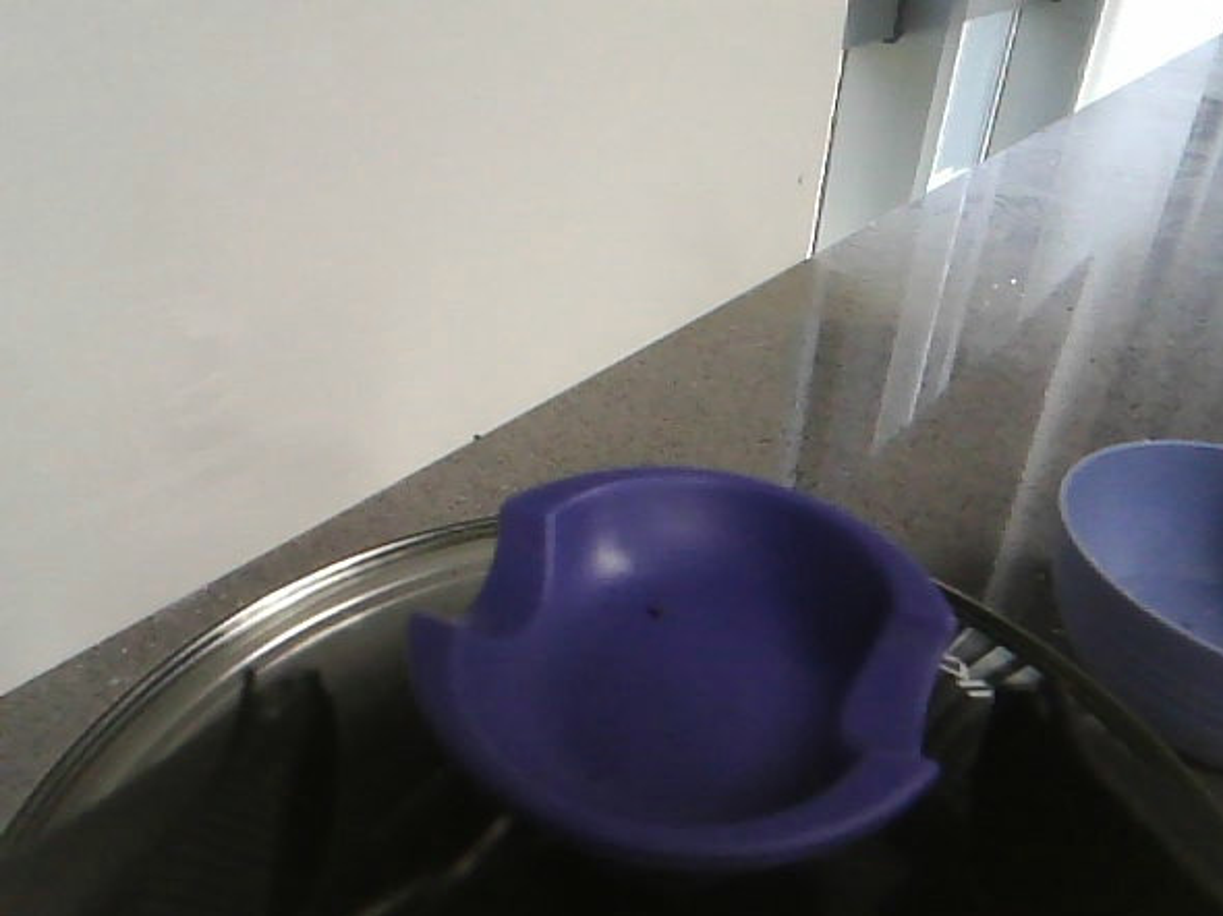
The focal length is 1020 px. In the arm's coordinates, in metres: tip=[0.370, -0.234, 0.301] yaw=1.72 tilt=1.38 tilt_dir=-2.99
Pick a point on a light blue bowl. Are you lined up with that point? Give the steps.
Light blue bowl: pixel (1190, 570)
Where the gripper would land if it went straight down: (661, 746)
Error right in the image: about 0.230 m
Error up in the image: about 0.264 m
Image right, in the arm's axes = (cos(yaw), sin(yaw)) = (cos(1.72), sin(1.72)) = (-0.149, 0.989)
Image up, in the arm's axes = (-sin(yaw), cos(yaw)) = (-0.989, -0.149)
Move = error right * image right + error up * image up = 0.230 * (-0.149, 0.989) + 0.264 * (-0.989, -0.149) = (-0.295, 0.188) m
New position = tip + move = (0.370, -0.234) + (-0.295, 0.188) = (0.075, -0.046) m
Length of the move = sqrt((-0.295)^2 + 0.188^2) = 0.350 m
Lined up (within 0.02 m)? 0.350 >= 0.02, so no
